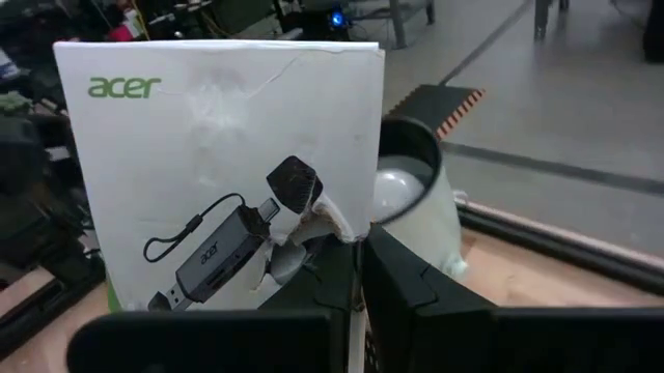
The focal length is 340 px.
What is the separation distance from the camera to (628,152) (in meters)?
1.47

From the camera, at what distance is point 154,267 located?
0.11 metres

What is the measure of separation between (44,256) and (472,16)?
3668mm

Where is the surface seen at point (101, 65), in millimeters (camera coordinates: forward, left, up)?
(94, 64, 33)

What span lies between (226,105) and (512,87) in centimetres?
241.3

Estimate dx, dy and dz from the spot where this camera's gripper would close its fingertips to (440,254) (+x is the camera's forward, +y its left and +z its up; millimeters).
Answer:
(134, -69, -33)

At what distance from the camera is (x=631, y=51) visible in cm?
202.5

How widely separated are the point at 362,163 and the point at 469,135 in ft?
6.49

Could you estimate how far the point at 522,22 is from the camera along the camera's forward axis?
9.100ft

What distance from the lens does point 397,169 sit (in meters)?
0.25

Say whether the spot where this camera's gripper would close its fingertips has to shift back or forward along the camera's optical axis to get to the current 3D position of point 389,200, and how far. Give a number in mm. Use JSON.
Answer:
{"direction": "forward", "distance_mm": 115}

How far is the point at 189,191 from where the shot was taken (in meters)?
0.10

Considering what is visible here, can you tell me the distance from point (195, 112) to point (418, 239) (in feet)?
0.55

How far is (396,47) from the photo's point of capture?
10.365ft

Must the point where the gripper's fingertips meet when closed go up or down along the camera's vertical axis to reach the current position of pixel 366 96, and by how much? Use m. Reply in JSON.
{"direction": "up", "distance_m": 0.042}

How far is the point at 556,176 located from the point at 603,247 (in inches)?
54.50

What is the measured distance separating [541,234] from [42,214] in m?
0.62

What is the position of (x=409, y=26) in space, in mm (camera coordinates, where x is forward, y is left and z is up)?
(3330, -785, 1557)

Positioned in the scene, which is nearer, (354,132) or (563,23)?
(354,132)

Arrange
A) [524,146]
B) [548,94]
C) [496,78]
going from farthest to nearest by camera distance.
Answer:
[496,78]
[548,94]
[524,146]

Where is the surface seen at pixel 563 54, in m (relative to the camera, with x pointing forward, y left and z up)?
(2.220, -1.553, 0.858)

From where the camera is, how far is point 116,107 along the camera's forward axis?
0.317 ft

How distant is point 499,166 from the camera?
1.65 meters

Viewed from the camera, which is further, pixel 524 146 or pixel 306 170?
pixel 524 146

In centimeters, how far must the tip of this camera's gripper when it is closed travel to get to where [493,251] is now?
31.9

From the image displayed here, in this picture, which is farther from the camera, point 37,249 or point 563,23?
point 563,23

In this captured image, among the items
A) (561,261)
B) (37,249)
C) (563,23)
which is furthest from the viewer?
(563,23)
